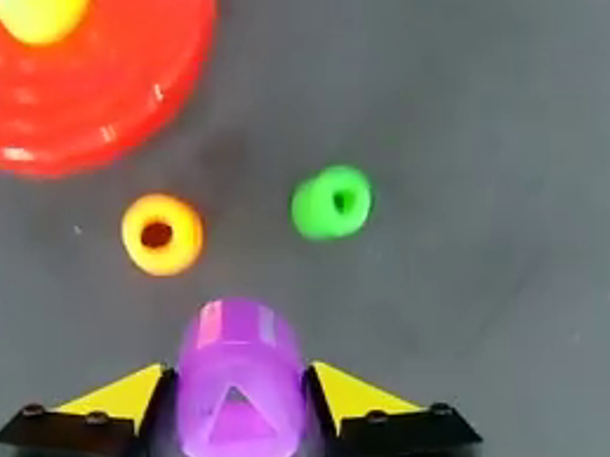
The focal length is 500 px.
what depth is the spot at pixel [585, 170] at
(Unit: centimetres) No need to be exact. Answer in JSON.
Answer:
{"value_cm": 28}
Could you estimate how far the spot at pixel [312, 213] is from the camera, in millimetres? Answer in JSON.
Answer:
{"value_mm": 212}
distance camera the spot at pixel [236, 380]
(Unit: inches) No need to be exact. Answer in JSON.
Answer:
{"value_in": 4}
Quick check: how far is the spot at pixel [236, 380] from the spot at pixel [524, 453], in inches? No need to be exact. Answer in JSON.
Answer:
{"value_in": 10}
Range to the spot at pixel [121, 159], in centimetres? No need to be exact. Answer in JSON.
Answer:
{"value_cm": 24}
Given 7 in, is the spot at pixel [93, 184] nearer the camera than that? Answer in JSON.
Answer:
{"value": false}
